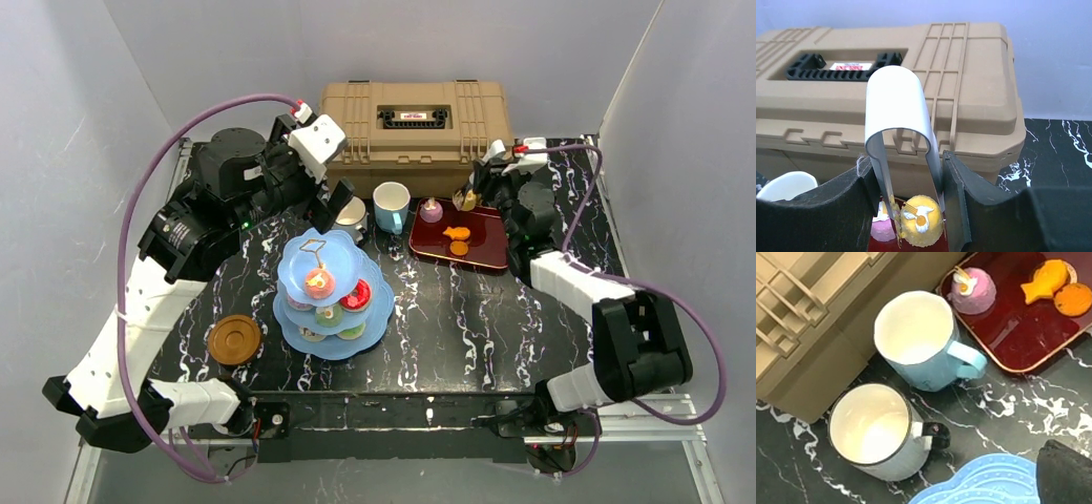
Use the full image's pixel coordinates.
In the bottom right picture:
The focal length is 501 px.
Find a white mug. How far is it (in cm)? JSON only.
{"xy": [873, 427], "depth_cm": 49.9}
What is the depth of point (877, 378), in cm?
62.2
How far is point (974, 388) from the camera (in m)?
0.581
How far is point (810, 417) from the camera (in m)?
0.599
